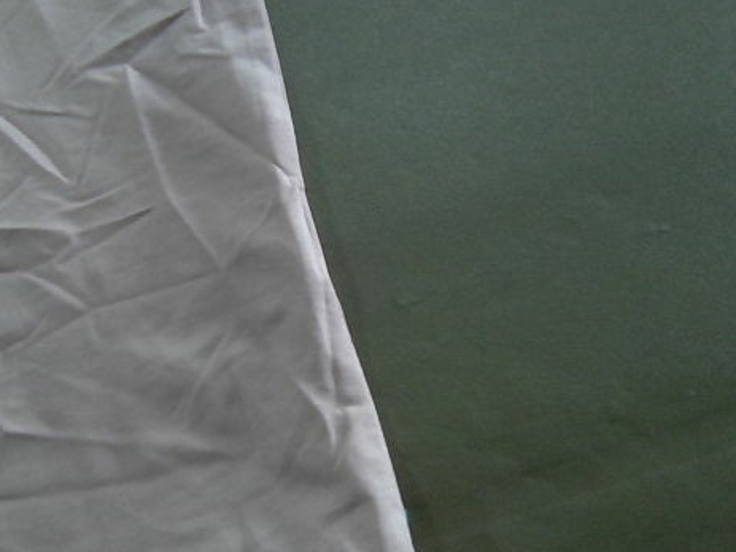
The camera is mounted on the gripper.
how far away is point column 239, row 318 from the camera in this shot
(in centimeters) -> 20.8 cm, roughly.
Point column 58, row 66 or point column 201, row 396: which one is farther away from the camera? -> It's point column 58, row 66.
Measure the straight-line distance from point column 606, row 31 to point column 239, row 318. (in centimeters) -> My estimate is 14.3 cm.
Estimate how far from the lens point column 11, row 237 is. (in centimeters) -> That's 22.5 cm.
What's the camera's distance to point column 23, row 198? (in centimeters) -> 22.9 cm or so.
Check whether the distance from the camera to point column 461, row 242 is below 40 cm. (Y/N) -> Y.
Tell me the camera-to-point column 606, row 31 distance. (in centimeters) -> Approximately 23.3 cm.
